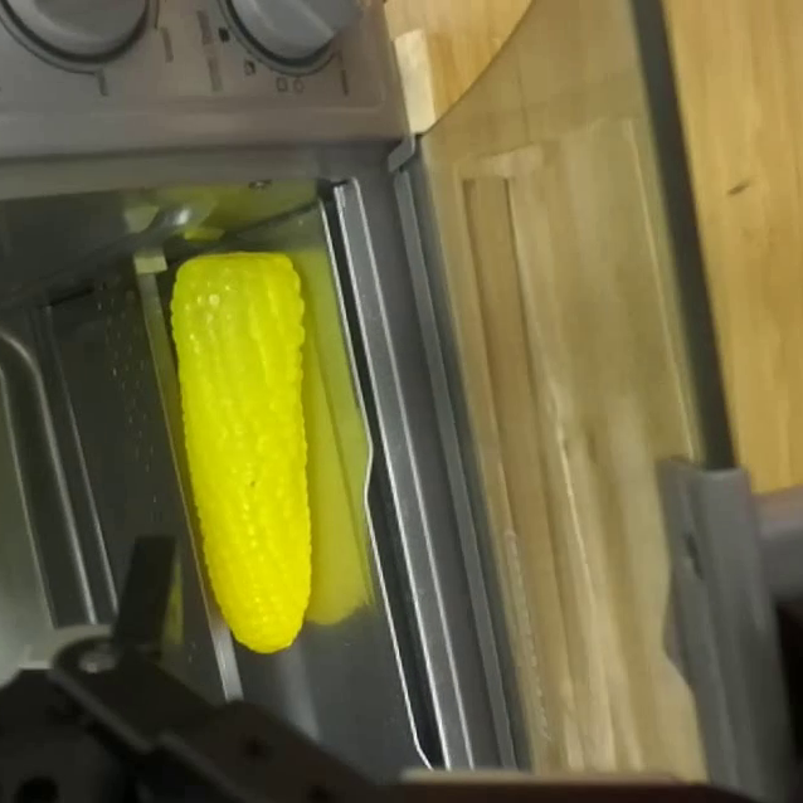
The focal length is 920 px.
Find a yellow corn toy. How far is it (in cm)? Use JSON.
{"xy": [234, 300], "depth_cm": 32.4}
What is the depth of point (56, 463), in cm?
49.1
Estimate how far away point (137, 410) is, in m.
0.415
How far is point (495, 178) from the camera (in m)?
0.321
